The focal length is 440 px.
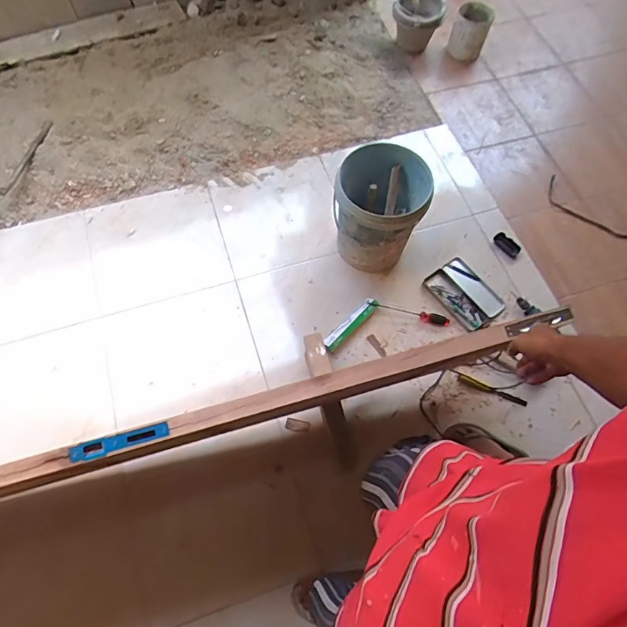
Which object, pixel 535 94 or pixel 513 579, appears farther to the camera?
pixel 535 94

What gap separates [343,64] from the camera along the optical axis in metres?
2.27

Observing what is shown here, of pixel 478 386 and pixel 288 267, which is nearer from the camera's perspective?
pixel 478 386

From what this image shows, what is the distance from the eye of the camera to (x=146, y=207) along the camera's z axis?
5.698 ft

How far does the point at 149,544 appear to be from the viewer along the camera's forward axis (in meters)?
1.28

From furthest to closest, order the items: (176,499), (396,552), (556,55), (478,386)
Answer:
(556,55) > (478,386) > (176,499) > (396,552)

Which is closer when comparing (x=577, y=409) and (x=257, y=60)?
(x=577, y=409)

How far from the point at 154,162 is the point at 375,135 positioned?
1009mm

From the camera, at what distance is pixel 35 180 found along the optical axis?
6.033ft

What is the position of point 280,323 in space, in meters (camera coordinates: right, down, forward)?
(-0.120, 0.035, 1.593)

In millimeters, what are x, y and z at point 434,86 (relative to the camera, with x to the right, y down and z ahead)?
(629, -1186, 2309)

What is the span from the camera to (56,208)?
1824 mm

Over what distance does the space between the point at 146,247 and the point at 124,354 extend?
1.430ft

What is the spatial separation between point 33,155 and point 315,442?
1.70 m

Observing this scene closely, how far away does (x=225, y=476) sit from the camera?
138.9 centimetres

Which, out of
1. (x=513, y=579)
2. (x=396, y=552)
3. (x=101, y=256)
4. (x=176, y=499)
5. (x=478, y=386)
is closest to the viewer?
(x=513, y=579)

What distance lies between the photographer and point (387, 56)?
94.43 inches

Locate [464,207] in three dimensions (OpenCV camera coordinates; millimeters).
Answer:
(619, -432, 1809)

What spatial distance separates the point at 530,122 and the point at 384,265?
1143 millimetres

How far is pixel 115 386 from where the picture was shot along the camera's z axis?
1504mm

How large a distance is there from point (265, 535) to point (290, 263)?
942 millimetres

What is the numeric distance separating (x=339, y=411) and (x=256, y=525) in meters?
0.43

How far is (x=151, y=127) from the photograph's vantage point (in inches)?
77.66
